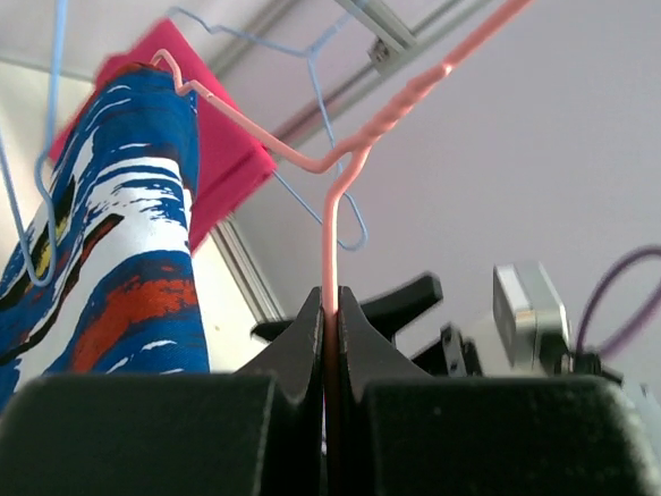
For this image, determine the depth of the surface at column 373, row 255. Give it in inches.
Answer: 33.4 in.
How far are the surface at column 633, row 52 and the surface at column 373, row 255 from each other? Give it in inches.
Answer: 20.2 in.
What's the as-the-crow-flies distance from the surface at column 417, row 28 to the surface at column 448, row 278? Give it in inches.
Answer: 16.2 in.
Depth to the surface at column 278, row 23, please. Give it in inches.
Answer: 34.9 in.
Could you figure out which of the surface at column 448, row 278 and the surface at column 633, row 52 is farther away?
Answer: The surface at column 448, row 278.
